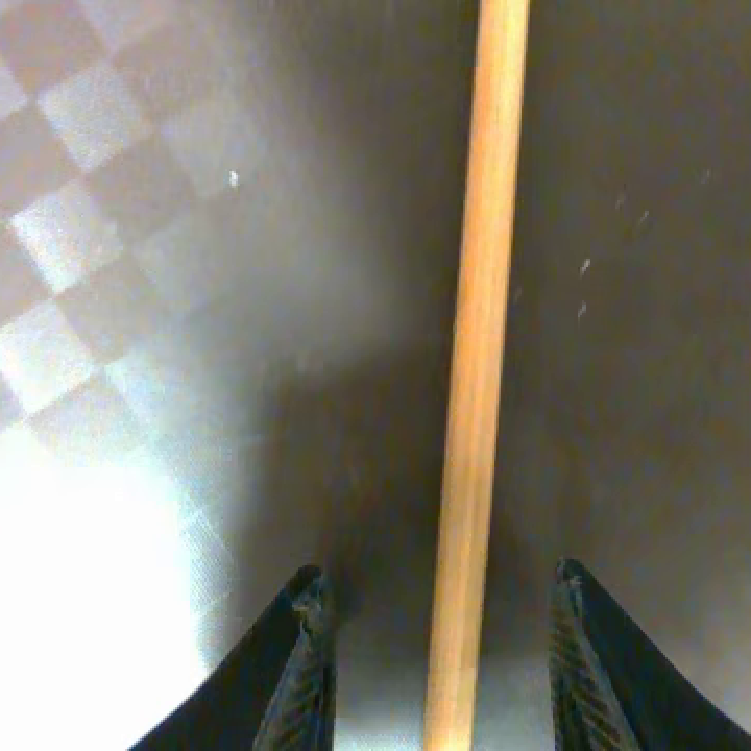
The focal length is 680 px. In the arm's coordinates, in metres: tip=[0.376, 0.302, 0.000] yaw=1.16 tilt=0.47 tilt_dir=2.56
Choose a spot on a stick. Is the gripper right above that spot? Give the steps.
Stick: at (501, 49)
Spot straight below the gripper: (448, 617)
Gap right in the image ≈ 0.007 m
Gap up in the image ≈ 0.082 m
Image right, in the arm's axes = (cos(yaw), sin(yaw)) = (cos(1.16), sin(1.16)) = (0.399, 0.917)
Image up, in the arm's axes = (-sin(yaw), cos(yaw)) = (-0.917, 0.399)
Move = gap right * image right + gap up * image up = 0.007 * (0.399, 0.917) + 0.082 * (-0.917, 0.399) = (-0.072, 0.039) m
Goal = tip + move = (0.376, 0.302) + (-0.072, 0.039) = (0.304, 0.341) m
Distance to move = sqrt((-0.072)^2 + 0.039^2) = 0.082 m
Lined up (within 0.02 m)? 0.082 >= 0.02, so no
